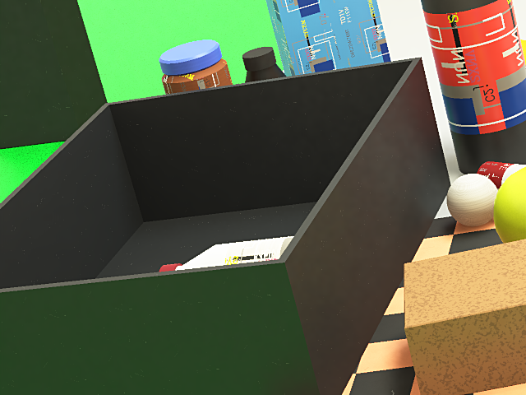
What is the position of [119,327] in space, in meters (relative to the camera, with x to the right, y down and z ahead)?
(-0.098, 0.089, 1.233)

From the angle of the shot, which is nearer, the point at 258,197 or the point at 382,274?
the point at 382,274

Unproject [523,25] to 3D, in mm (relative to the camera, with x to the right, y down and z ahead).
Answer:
(282, -187, 1950)

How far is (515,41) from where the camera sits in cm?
153.2

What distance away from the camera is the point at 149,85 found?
4721 mm

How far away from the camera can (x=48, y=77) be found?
437.6 cm

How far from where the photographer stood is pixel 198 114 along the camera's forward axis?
1598 mm

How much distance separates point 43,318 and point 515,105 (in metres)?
0.496

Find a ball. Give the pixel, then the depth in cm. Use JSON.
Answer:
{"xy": [472, 199], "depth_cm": 143.7}

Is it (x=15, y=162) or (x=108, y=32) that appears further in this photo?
(x=108, y=32)

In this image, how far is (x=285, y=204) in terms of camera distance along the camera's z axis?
160.8 centimetres

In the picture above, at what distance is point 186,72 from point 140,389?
442 mm

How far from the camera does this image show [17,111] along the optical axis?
4447mm

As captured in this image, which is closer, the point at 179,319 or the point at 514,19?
the point at 179,319

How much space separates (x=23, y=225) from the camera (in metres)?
1.454

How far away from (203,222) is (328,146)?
138 millimetres

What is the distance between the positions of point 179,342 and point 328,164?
395 mm

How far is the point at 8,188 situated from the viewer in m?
4.204
